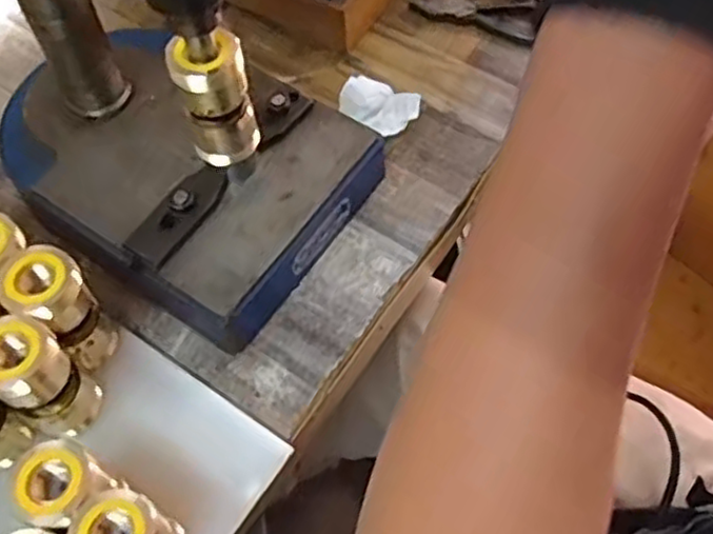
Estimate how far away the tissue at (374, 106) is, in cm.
56.9
